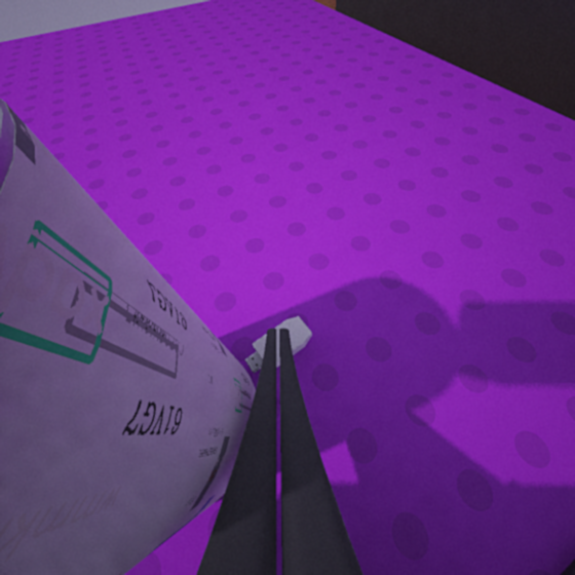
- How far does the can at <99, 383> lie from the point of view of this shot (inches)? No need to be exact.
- roughly 1 in
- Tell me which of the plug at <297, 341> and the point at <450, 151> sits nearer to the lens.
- the plug at <297, 341>
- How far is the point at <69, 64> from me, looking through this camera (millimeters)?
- roughly 349 mm
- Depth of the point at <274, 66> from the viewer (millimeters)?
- roughly 310 mm
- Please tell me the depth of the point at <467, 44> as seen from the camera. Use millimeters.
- roughly 382 mm
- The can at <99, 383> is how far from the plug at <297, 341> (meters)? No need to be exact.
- roughly 0.10 m
